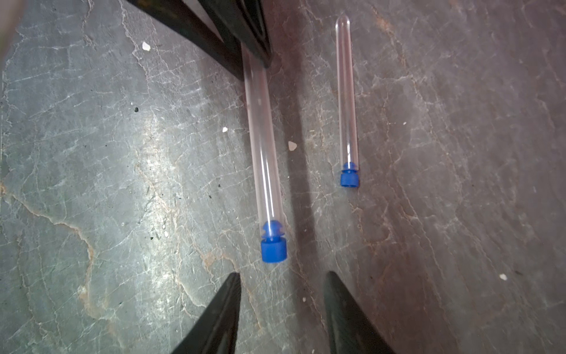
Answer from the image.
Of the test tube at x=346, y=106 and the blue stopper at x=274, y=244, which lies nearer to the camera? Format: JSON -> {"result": "blue stopper"}
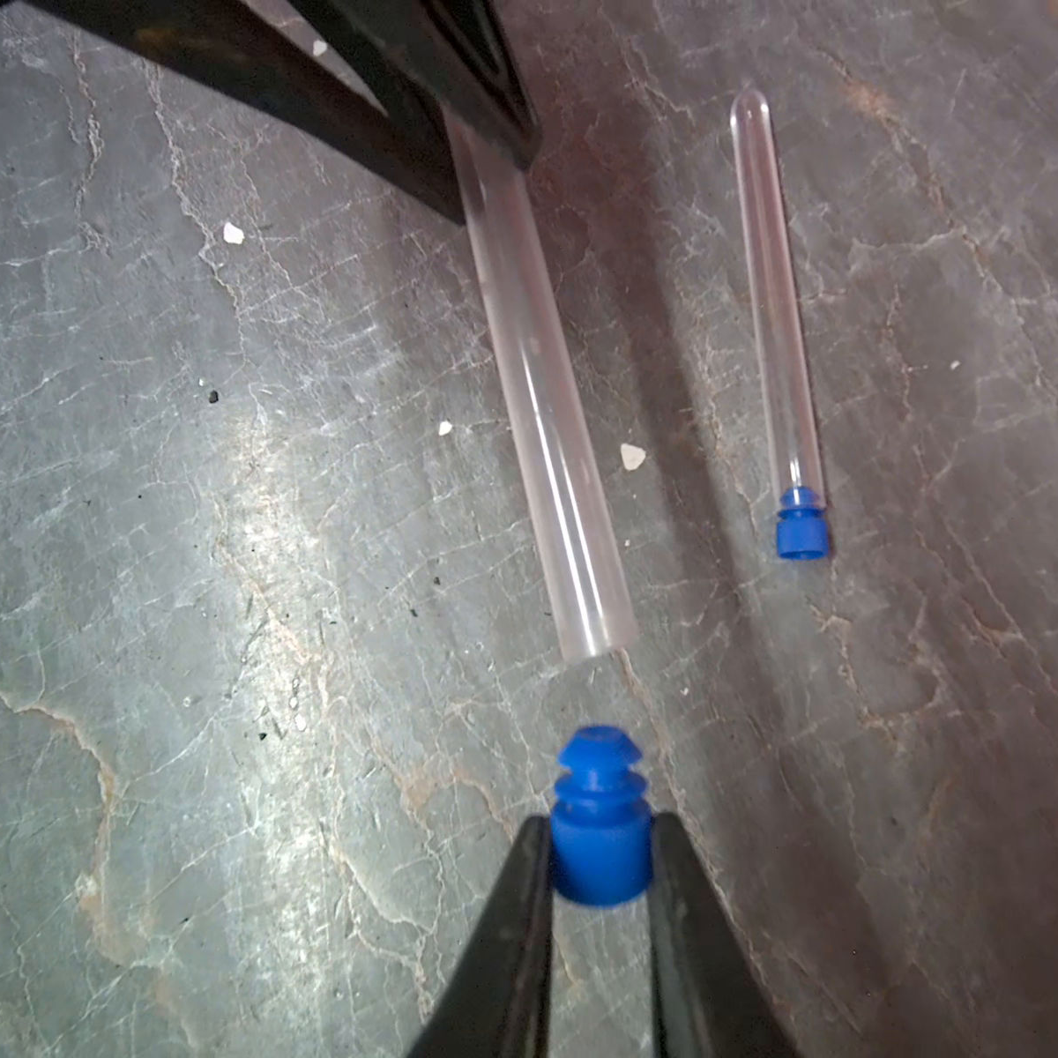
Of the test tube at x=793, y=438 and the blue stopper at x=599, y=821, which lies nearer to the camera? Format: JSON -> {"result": "blue stopper"}
